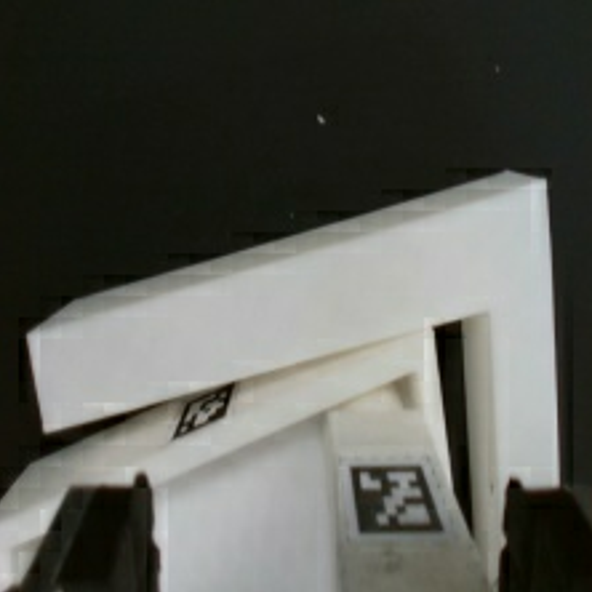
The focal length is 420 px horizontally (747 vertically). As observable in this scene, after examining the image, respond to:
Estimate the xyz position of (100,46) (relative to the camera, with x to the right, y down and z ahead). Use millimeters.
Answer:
(-72, -52, 156)

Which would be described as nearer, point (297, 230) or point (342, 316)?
point (342, 316)

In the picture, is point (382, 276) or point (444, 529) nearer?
point (444, 529)

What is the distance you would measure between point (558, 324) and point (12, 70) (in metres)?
0.215

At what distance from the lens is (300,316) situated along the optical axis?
0.446 feet

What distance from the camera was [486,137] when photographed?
0.509 ft

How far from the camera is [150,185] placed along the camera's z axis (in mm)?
162

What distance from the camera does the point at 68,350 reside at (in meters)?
0.141

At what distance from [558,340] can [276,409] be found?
0.113 meters

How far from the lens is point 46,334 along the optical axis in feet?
0.461

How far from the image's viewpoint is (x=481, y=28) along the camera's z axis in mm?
151

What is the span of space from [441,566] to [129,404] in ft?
0.332

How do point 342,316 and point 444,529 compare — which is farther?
point 342,316

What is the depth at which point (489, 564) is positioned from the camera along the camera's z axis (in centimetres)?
15.0

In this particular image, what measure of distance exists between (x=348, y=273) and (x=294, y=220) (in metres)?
0.035

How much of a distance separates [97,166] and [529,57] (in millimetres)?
162

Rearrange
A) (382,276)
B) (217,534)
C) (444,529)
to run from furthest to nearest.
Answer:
(217,534) → (382,276) → (444,529)

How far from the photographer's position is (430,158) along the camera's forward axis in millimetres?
157

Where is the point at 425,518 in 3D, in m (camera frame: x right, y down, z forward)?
(0.032, 0.031, 0.105)

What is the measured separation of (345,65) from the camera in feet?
0.506

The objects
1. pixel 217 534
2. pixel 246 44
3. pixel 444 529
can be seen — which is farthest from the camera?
pixel 217 534

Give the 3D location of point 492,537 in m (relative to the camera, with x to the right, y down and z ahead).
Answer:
(0.068, 0.047, 0.147)

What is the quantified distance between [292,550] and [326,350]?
0.064 meters
